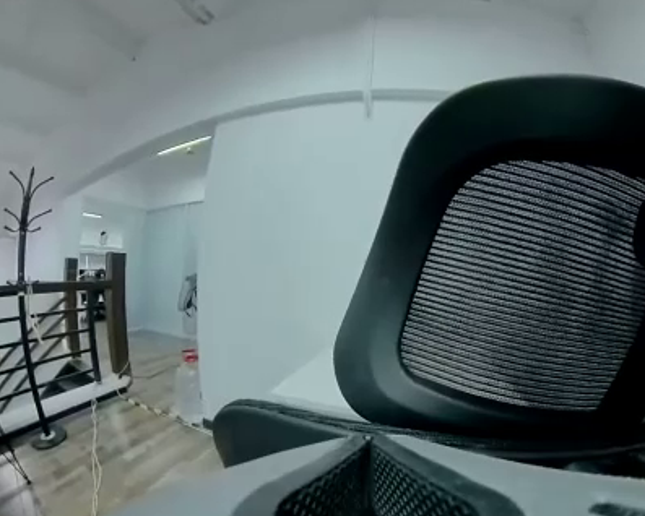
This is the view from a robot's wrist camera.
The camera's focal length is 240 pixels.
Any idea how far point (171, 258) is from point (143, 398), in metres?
Just about 2.99 m.
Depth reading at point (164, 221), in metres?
It's 4.48 m away.
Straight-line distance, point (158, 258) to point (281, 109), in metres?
4.16 m
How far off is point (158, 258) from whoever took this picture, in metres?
Looks like 4.44 m.
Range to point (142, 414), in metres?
It's roughly 1.55 m from the lens.
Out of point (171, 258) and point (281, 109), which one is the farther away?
point (171, 258)
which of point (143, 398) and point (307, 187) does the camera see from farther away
Point (143, 398) is further away.
